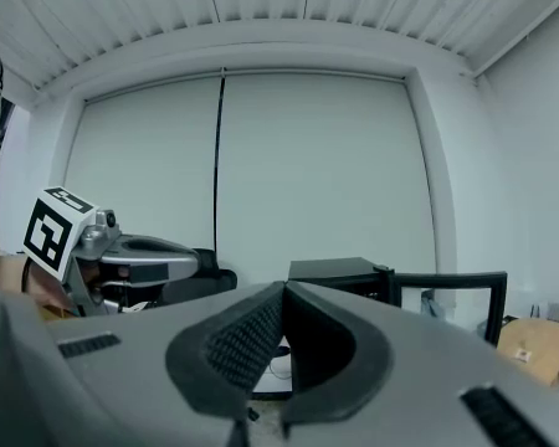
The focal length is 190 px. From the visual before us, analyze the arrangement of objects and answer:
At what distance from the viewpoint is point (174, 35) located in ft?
3.471

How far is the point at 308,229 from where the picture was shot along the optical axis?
132.3cm

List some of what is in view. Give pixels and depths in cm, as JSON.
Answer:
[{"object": "fridge", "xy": [339, 273], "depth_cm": 72.0}]

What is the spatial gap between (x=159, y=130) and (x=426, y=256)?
2499 millimetres

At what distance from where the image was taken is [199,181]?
1329 millimetres

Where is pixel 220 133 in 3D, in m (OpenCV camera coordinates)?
(-0.474, -0.697, 1.330)

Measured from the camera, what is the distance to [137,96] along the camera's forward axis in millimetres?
1338

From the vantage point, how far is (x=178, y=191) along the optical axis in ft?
4.362

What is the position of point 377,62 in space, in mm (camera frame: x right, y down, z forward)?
(884, -1411, 1177)

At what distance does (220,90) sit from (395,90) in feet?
5.472

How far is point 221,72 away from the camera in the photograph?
51.35 inches

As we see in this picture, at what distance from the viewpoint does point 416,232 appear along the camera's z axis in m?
1.326

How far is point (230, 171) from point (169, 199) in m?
0.527

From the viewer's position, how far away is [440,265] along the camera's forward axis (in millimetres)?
1274

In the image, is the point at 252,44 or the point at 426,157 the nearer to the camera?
the point at 252,44

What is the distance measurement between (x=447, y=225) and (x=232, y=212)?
65.53 inches
